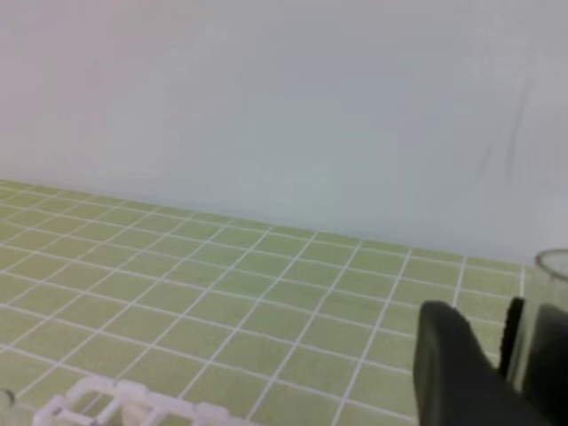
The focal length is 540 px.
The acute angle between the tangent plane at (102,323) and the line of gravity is 90 degrees.
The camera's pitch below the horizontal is 24 degrees.
